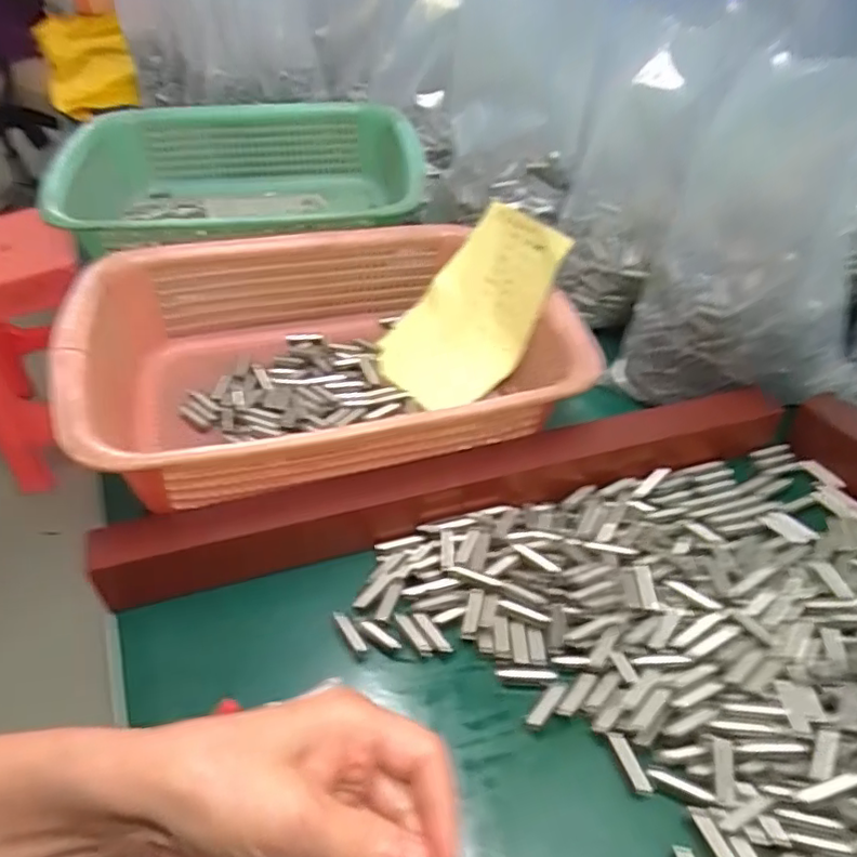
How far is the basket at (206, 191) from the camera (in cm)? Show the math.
Opposite edges: (38, 194), (422, 147)
Physical size ≈ 33.5 cm
Apparent size = √((422 - 38)² + (194 - 147)²) = 387 px
Focal length ≈ 640 px
Distance = focal length · physical size / apparent size = 640 · 33.5 / 387 = 55.4 cm
